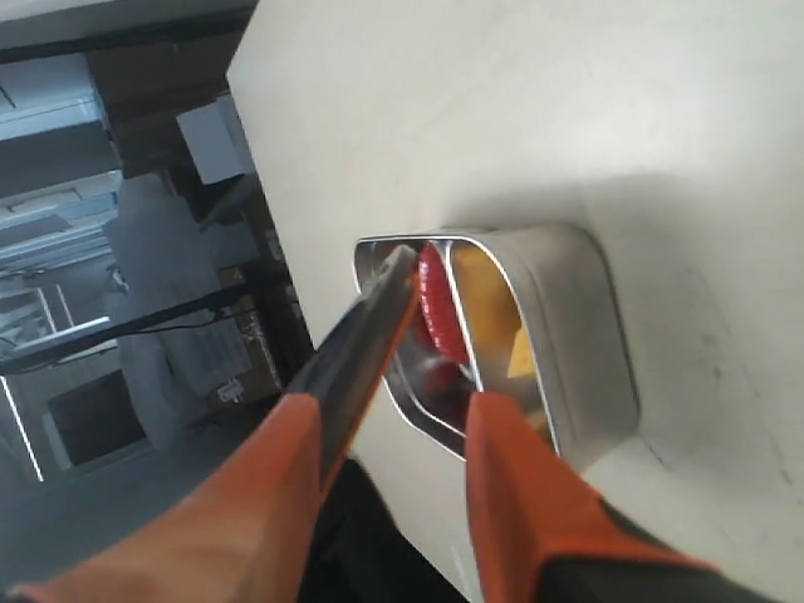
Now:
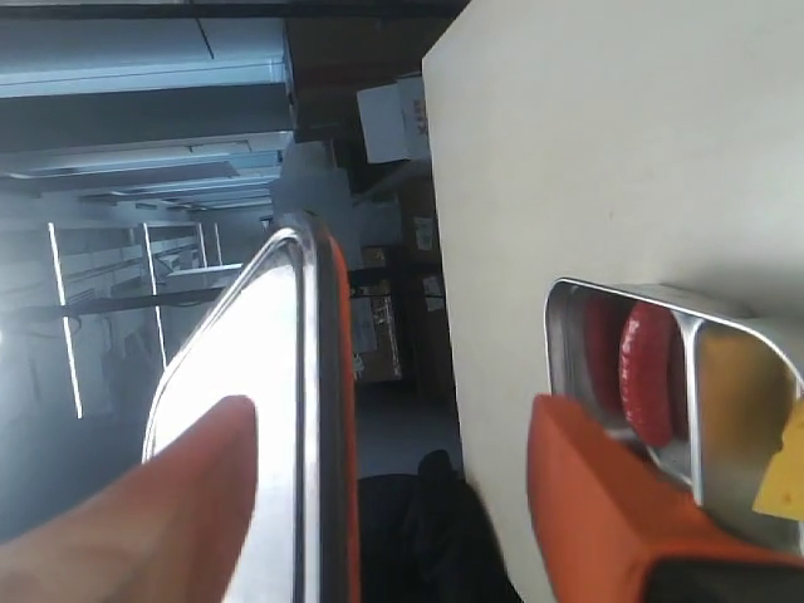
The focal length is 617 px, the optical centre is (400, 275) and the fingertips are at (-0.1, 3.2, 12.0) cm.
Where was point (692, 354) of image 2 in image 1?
[451, 271]
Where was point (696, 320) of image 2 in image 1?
[447, 243]
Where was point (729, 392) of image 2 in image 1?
[488, 297]
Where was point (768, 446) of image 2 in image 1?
[513, 329]
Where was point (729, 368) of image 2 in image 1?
[482, 277]
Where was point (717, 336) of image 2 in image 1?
[464, 251]
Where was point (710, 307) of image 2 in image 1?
[458, 231]
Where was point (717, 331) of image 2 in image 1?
[462, 247]
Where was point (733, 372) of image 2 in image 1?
[485, 279]
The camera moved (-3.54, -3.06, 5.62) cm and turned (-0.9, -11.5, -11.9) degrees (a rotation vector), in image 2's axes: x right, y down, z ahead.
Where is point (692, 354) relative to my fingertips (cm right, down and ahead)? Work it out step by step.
Match in image 1: (451, 271)
Lens distortion: small
Corrected for the turn = (451, 271) rotated by (0.9, 11.5, 11.9) degrees = (579, 285)
Shift in x = 579 - 692 = -113 px
Pixels from centre = 579 - 400 = 179 px
Depth = (focal length * move right - pixels from centre * move ahead) / shift = (617 * (-3.54) - 179 * 5.62) / (-113) = (-2184.18 - 1005.98) / (-113) = -3190.16 / (-113) = 28.2 cm
Right of the camera = (x - centre x) * depth / focal length = (692 - 400) * 28.2 / 617 = 13.3 cm
Down from the camera = (y - centre y) * depth / focal length = (354 - 275) * 28.2 / 617 = 3.6 cm
From the fingertips = (right, down, depth) - fingertips = (13.3, 3.6, 28.2) - (-0.1, 3.2, 12.0) = (13.4, 0.4, 16.2) cm
Would closing now pinch that exact spot? no
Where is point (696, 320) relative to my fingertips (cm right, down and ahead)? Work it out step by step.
Match in image 1: (447, 243)
Lens distortion: small
Corrected for the turn = (447, 243) rotated by (0.9, 11.5, 11.9) degrees = (581, 256)
Shift in x = 581 - 696 = -115 px
Pixels from centre = 581 - 400 = 181 px
Depth = (focal length * move right - pixels from centre * move ahead) / shift = (617 * (-3.54) - 181 * 5.62) / (-115) = (-2184.18 - 1017.22) / (-115) = -3201.4 / (-115) = 27.8 cm
Right of the camera = (x - centre x) * depth / focal length = (696 - 400) * 27.8 / 617 = 13.3 cm
Down from the camera = (y - centre y) * depth / focal length = (320 - 275) * 27.8 / 617 = 2.0 cm
From the fingertips = (right, down, depth) - fingertips = (13.3, 2.0, 27.8) - (-0.1, 3.2, 12.0) = (13.4, -1.2, 15.8) cm
Would closing now pinch that exact spot? no
